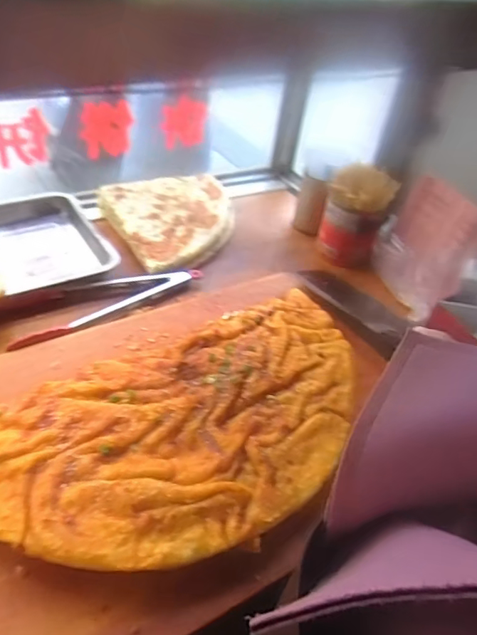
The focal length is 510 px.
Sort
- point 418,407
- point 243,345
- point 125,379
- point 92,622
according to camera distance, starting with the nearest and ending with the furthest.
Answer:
point 418,407 < point 92,622 < point 125,379 < point 243,345

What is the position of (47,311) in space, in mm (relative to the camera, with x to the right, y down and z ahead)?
(-273, -9, 730)

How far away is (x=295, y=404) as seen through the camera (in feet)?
1.94

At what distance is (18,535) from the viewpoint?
17.06 inches

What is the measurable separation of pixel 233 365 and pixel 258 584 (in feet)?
0.77

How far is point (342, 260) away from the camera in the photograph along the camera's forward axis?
97.8cm

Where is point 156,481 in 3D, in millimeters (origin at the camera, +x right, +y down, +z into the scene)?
(-78, 157, 484)

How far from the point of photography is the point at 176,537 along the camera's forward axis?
455 millimetres

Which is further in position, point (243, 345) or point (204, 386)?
point (243, 345)

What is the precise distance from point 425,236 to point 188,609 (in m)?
0.68

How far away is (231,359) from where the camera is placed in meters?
0.61

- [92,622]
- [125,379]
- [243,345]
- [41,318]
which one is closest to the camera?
[92,622]

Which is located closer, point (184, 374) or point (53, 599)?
point (53, 599)

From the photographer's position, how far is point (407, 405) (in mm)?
215

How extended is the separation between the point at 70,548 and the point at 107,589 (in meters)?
0.06

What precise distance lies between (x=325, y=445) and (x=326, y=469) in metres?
0.03

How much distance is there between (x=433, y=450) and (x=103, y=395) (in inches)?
16.53

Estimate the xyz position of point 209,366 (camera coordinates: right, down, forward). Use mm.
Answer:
(-34, 58, 599)

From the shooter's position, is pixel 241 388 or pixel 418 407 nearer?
pixel 418 407

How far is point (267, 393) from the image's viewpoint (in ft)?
1.94

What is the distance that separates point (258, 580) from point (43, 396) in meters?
0.29

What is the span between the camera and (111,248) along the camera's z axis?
823 millimetres

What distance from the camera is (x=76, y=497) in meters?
0.46
